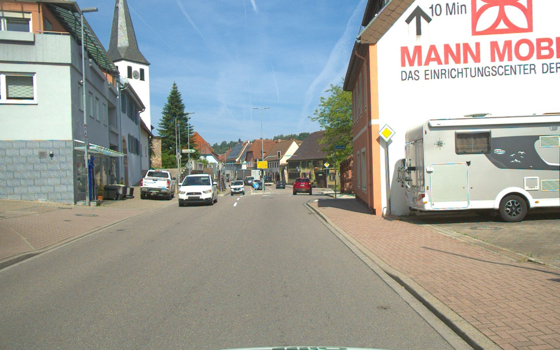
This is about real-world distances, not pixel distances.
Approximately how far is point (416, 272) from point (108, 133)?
26527 mm

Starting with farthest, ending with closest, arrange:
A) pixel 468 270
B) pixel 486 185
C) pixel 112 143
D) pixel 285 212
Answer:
pixel 112 143 → pixel 285 212 → pixel 486 185 → pixel 468 270

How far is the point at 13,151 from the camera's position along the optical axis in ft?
64.1

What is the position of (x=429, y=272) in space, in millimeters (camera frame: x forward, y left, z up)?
(6896, -2126, -1397)

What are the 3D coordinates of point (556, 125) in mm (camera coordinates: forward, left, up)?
(13181, -7626, 1247)

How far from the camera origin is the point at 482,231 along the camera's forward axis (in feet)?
37.8

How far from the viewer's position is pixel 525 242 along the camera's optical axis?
30.4 ft

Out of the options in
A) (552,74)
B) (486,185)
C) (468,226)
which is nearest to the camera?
(468,226)

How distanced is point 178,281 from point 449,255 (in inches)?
186

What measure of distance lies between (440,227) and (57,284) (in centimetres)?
913

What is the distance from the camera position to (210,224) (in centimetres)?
1429

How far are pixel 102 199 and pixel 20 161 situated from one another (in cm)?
676

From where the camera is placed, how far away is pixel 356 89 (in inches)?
867

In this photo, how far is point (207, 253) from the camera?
911 centimetres

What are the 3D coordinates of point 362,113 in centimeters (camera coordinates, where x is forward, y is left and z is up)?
(2013, -333, 241)

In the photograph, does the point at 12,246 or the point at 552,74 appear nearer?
the point at 12,246

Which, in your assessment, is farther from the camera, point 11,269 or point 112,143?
point 112,143

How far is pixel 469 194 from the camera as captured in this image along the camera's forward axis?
12253mm

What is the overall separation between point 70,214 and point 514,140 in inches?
595

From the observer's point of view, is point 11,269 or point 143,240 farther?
point 143,240

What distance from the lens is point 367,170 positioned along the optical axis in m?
17.0

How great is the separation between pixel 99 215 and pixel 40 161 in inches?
179

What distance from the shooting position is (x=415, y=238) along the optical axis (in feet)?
34.3
